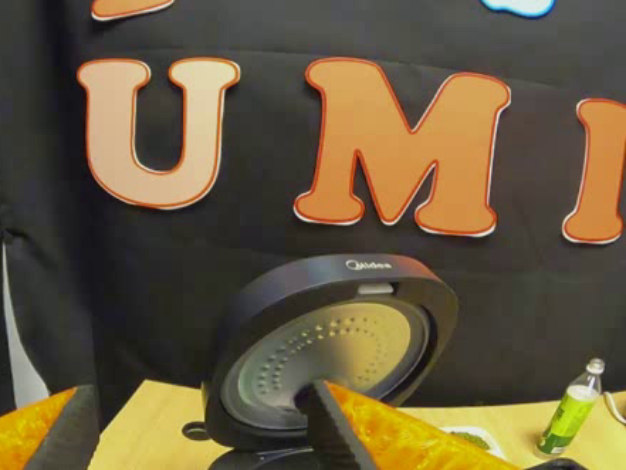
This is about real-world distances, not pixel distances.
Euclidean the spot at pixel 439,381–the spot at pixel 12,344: 0.991 metres
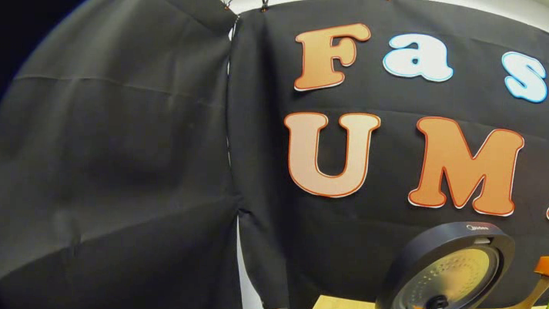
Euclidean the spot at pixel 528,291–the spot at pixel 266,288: 1.136 metres
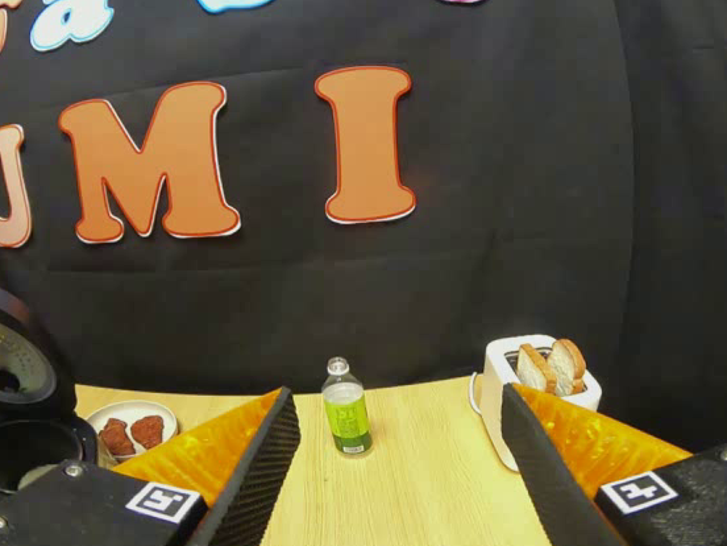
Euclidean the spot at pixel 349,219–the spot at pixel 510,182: 0.323 metres
